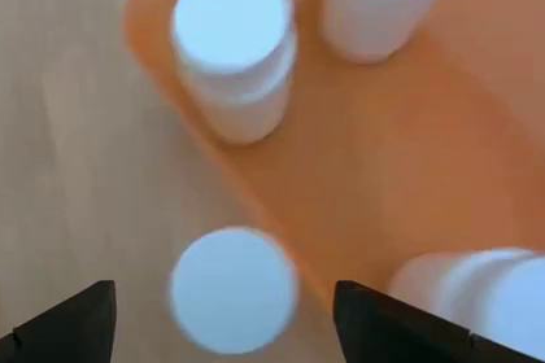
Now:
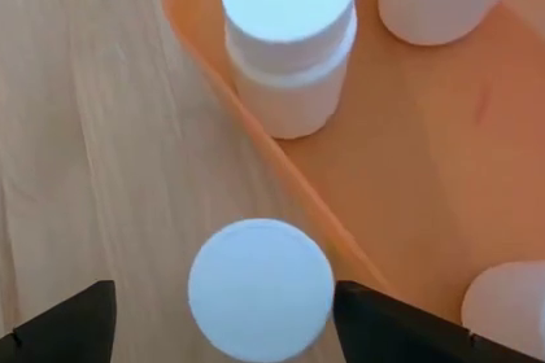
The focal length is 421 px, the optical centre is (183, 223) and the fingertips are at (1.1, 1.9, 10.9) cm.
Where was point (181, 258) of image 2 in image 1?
[144, 255]
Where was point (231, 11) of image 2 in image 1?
[185, 40]
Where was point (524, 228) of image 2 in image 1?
[440, 223]
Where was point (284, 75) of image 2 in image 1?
[230, 95]
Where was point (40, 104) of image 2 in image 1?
[9, 111]
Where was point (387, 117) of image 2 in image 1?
[326, 126]
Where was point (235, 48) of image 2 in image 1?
[188, 71]
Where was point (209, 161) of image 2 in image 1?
[169, 164]
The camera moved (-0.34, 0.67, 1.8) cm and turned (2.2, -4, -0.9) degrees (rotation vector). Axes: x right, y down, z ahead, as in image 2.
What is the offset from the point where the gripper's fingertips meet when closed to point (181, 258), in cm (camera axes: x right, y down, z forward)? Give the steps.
Same point in image 1: (144, 255)
Lens distortion: small, but the shift is too small to rely on once the turn is undone
Depth ~ 18.0 cm
Right of the camera = (x - centre x) * depth / focal length = (181 - 183) * 18.0 / 421 = -0.1 cm
Down from the camera = (y - centre y) * depth / focal length = (258 - 223) * 18.0 / 421 = 1.5 cm
Offset = (right, down, depth) - fingertips = (-0.1, 1.5, 18.0) - (1.1, 1.9, 10.9) = (-1.2, -0.4, 7.1) cm
Between the fingers? no
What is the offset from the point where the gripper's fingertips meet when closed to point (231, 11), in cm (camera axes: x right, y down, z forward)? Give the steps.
Same point in image 1: (185, 40)
Lens distortion: small
With the camera's turn undone = (185, 40) rotated by (-2.2, 4, 0.9) degrees = (217, 59)
Disparity in y = 59 - 11 = 48 px
Pixels from centre = 59 - 223 = -164 px
Depth = (focal length * move down - pixels from centre * move ahead) / disparity = (421 * 0.67 - (-164) * 1.8) / 48 = (282.07 - (-295.2)) / 48 = 577.27 / 48 = 12.0 cm
Right of the camera = (x - centre x) * depth / focal length = (231 - 183) * 12.0 / 421 = 1.4 cm
Down from the camera = (y - centre y) * depth / focal length = (11 - 223) * 12.0 / 421 = -6.0 cm
Offset = (right, down, depth) - fingertips = (1.4, -6.0, 12.0) - (1.1, 1.9, 10.9) = (0.3, -7.9, 1.1) cm
Between the fingers? no
